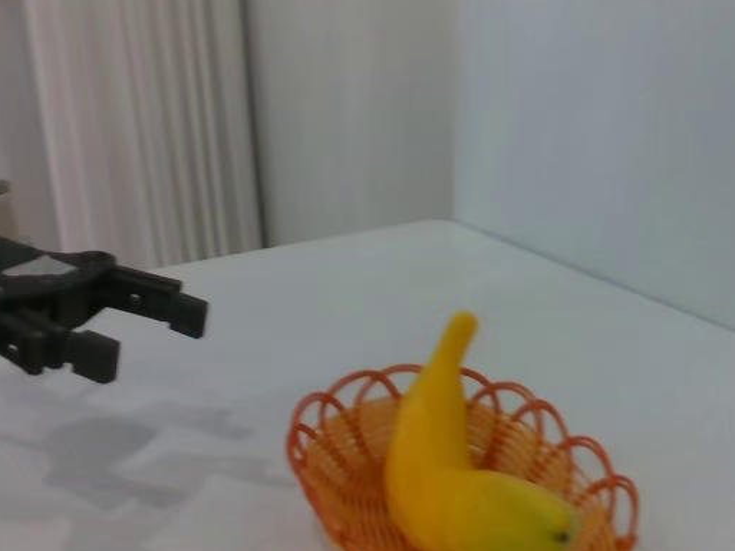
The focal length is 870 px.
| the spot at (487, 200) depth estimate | 83.8 cm. |
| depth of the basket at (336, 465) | 39.1 cm. |
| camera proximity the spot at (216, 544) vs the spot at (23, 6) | The spot at (216, 544). |
